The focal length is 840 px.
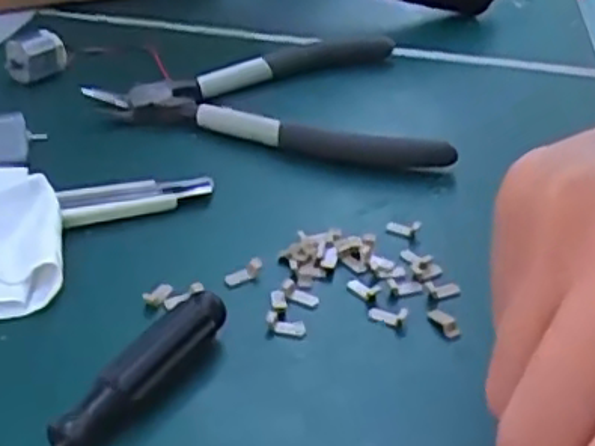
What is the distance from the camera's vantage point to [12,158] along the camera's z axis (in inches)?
12.27

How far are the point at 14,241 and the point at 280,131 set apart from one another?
0.391ft

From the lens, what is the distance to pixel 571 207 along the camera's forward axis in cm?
15.5

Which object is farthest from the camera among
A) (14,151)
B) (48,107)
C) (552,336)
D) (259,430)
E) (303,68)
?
(303,68)

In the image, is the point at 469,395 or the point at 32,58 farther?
the point at 32,58

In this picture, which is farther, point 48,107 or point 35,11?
point 35,11

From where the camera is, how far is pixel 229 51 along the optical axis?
459 mm

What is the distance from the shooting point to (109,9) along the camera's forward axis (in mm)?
441

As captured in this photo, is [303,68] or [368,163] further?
[303,68]

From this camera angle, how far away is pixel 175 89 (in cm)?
35.7

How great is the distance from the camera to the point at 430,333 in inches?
9.94

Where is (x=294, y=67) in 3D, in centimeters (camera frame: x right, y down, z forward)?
(-0.1, -7.5, 40.2)

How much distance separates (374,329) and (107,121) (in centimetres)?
16.1

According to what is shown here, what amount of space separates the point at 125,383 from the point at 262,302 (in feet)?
0.196

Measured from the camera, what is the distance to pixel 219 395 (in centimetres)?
22.6

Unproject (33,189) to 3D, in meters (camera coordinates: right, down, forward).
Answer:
(-0.083, -0.011, 0.268)

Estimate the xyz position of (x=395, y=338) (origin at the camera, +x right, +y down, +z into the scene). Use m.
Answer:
(0.030, 0.035, 0.252)

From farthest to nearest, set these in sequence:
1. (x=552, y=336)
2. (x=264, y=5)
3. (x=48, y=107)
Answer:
(x=264, y=5)
(x=48, y=107)
(x=552, y=336)

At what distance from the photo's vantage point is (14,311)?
0.813 feet

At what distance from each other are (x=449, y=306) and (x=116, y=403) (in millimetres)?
109

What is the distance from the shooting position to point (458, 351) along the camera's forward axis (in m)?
0.245

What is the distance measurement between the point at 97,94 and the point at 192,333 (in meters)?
0.162
